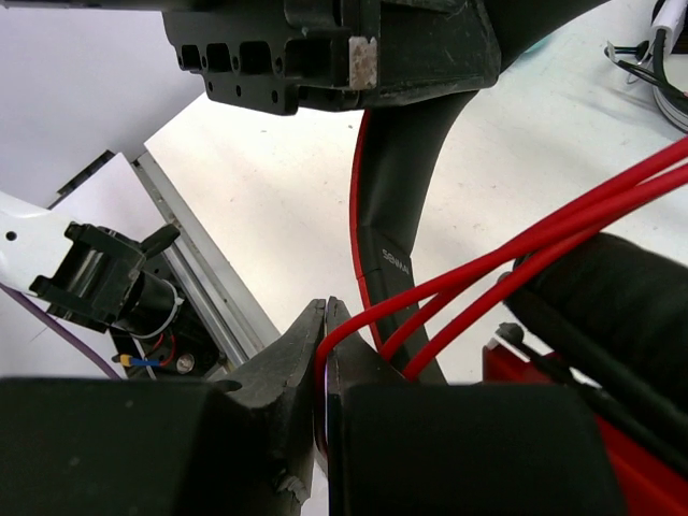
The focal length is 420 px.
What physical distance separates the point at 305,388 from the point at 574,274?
0.182 ft

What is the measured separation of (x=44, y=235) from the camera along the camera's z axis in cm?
31.0

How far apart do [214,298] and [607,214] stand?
0.434 metres

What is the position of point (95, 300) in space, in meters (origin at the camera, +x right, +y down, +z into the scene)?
(-0.201, 0.029, 0.337)

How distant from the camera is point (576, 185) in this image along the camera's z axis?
370 mm

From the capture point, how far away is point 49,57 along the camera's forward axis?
0.507 m

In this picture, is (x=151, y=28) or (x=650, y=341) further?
(x=151, y=28)

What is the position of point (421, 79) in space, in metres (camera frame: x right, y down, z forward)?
(0.022, -0.053, 0.119)

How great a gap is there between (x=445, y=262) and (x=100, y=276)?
292 millimetres

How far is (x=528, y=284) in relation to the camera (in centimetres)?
8.1

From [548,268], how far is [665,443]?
3.2 cm

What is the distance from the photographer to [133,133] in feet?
2.048

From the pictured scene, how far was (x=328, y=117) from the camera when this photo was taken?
0.509 meters

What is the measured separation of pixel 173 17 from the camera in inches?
4.50

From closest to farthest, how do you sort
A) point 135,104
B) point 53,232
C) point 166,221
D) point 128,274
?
point 53,232
point 128,274
point 166,221
point 135,104

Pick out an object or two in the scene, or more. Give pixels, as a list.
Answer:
- thin red cable (512,245)

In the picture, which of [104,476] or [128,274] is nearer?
[104,476]

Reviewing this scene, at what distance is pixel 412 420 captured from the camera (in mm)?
32
